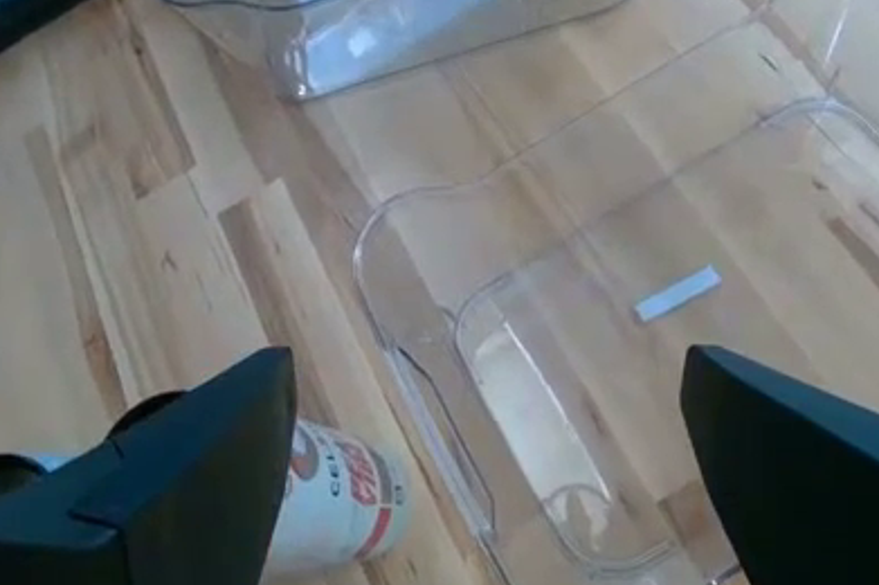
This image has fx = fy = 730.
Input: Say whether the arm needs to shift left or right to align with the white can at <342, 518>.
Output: left
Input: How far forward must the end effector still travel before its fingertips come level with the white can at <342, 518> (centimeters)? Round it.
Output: 12
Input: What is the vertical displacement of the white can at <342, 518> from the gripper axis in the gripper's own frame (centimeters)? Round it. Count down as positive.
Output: +13
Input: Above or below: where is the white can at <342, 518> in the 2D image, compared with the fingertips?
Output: below
